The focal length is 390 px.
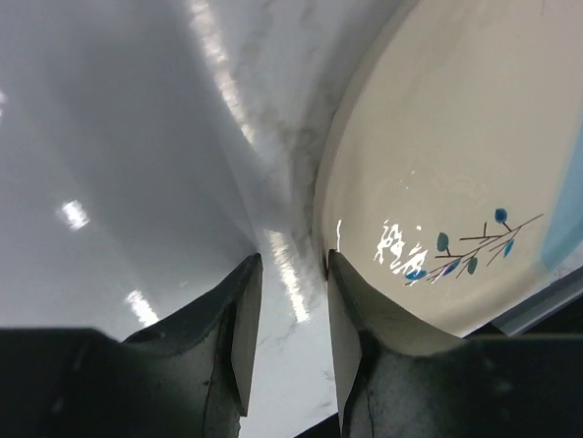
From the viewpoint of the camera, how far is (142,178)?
11.4 centimetres

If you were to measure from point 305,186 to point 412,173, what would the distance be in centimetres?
4.6

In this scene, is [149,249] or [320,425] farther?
[320,425]

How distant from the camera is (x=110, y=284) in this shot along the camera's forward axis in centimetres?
12.8

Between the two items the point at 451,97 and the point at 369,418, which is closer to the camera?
the point at 369,418

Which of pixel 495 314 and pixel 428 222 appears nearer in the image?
pixel 428 222

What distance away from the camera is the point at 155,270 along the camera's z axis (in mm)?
133

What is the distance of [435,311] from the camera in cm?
21.7

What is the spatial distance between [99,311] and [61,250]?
28 mm

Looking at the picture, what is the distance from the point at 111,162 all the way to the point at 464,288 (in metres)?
0.194

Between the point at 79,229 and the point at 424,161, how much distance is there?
0.410ft

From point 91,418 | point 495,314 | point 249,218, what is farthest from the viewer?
point 495,314

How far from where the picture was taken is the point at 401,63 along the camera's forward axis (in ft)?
0.412

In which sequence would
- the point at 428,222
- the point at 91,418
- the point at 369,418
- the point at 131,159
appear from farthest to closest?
the point at 428,222
the point at 131,159
the point at 369,418
the point at 91,418

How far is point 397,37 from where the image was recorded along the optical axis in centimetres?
12.0

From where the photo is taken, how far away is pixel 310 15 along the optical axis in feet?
0.355

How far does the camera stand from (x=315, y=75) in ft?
0.389

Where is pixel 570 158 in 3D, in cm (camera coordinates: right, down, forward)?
(14.4, -3.1, 19.4)

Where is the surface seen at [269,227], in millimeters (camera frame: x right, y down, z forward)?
(-8, 3, 144)

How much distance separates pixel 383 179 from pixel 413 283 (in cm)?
7.0

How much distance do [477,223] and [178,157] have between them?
0.486 feet

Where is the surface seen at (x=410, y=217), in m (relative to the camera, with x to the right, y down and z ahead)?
(0.052, -0.001, 0.167)

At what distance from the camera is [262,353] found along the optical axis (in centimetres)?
18.3
